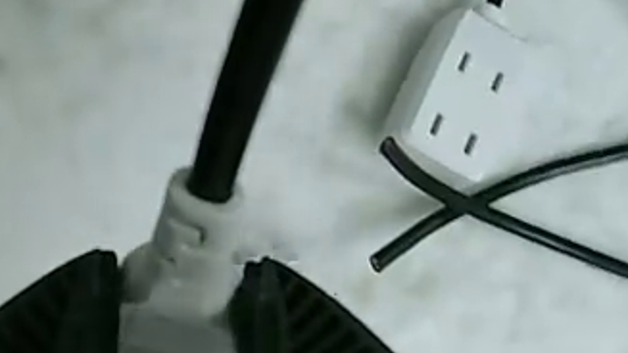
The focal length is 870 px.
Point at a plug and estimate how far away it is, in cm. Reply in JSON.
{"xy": [458, 110], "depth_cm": 26.0}
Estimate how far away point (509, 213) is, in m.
0.27
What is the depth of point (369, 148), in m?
0.27
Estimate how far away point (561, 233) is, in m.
0.28
